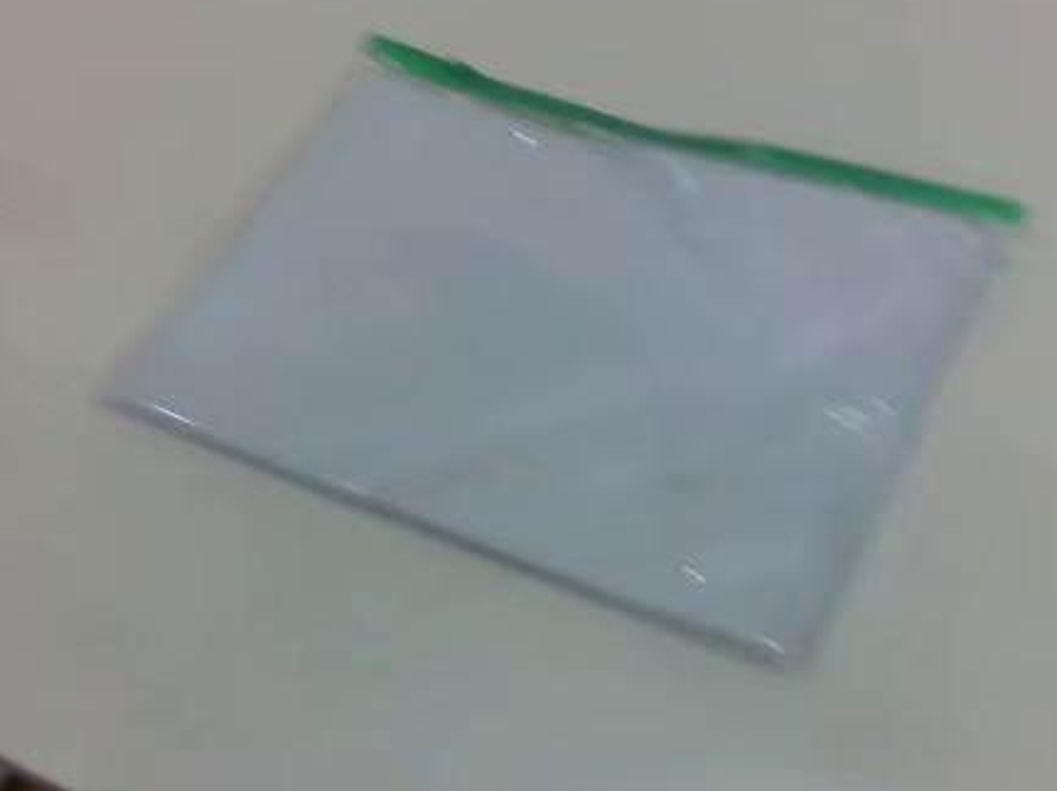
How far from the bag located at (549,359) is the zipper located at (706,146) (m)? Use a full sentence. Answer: The straight-line distance between the zipper located at (706,146) and the bag located at (549,359) is 0.135 meters.
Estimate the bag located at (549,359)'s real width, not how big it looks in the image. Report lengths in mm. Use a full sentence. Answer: The true width of the bag located at (549,359) is 305 millimeters.
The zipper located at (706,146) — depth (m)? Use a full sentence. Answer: From the viewpoint of this photo, the zipper located at (706,146) is 0.674 meters away.
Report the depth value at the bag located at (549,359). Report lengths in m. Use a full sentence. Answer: Seen from the camera, the bag located at (549,359) lies at a depth of 0.623 meters.
